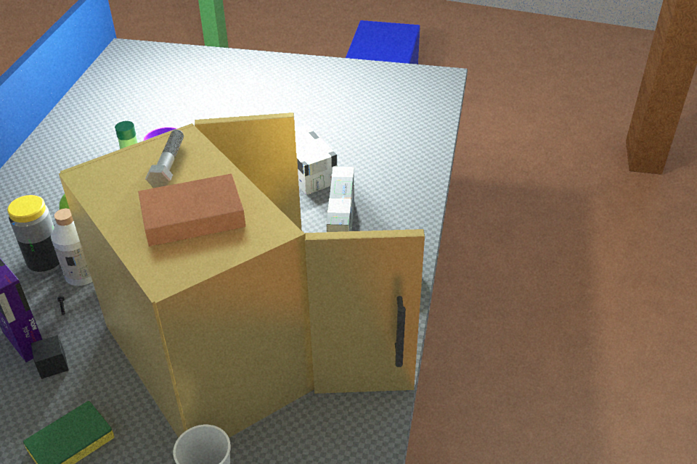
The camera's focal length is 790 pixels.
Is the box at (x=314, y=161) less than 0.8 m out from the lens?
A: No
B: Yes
A
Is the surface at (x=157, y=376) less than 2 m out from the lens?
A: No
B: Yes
B
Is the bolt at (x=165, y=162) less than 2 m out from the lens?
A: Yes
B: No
A
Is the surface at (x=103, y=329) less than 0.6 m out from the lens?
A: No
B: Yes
A
